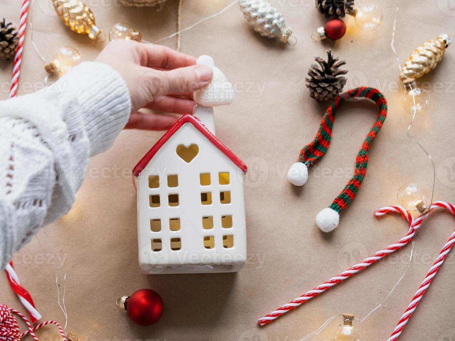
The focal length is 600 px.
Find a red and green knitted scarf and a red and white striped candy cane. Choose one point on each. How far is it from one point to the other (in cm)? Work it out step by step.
Red and green knitted scarf: pixel (326, 137), depth ≈ 54.6 cm
Red and white striped candy cane: pixel (355, 266), depth ≈ 52.9 cm
Gap across the image ≈ 11.8 cm
Depth gap = 54.6 − 52.9 = 1.7 cm
Straight-line distance = √(gap across the image² + depth gap²) = √(11.8² + 1.7²) = 11.9 cm
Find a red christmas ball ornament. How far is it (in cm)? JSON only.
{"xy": [142, 306], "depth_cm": 50.1}
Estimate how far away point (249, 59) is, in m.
0.566
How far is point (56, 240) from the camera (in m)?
0.538
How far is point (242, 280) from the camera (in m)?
0.531
